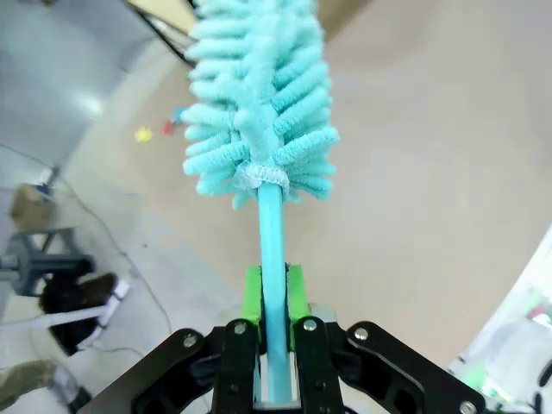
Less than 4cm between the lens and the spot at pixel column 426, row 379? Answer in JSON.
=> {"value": false}
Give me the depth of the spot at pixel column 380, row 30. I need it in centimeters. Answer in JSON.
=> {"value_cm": 39.6}
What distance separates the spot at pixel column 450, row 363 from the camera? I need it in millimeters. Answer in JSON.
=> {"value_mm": 335}
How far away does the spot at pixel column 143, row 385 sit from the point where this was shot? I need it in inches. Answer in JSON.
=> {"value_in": 3.1}
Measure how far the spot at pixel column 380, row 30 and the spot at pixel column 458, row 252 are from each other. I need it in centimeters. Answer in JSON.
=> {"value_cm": 33.3}
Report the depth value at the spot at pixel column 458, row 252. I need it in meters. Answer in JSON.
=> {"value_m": 0.351}
